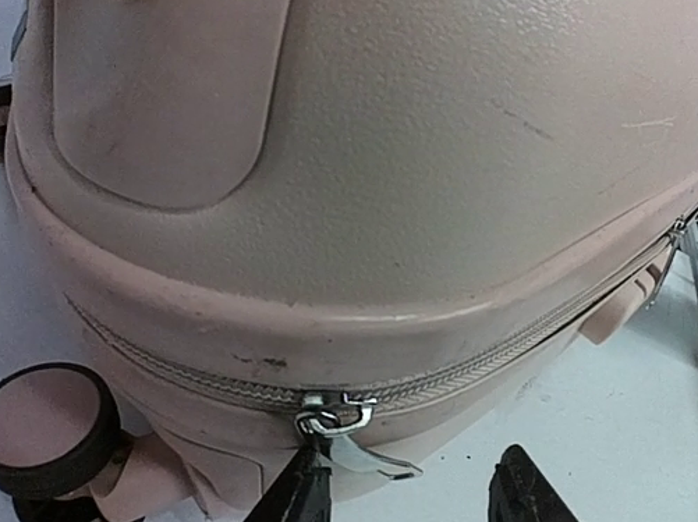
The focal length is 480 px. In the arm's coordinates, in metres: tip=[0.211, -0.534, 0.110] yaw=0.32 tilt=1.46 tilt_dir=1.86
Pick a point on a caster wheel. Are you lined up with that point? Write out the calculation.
Caster wheel: at (52, 423)
Spot straight below the gripper: below the picture
Error right in the picture ≈ -0.098 m
Error up in the picture ≈ 0.005 m
Picture right, in the arm's axes = (cos(yaw), sin(yaw)) = (cos(0.32), sin(0.32)) = (0.949, 0.315)
Picture up, in the arm's axes = (-sin(yaw), cos(yaw)) = (-0.315, 0.949)
Move = error right · picture right + error up · picture up = -0.098 · (0.949, 0.315) + 0.005 · (-0.315, 0.949) = (-0.095, -0.026) m
Target = tip + move = (0.211, -0.534) + (-0.095, -0.026) = (0.116, -0.560) m
Length of the move = √((-0.095)² + (-0.026)²) = 0.098 m
Lined up (within 0.02 m)? 0.098 ≥ 0.02, so no
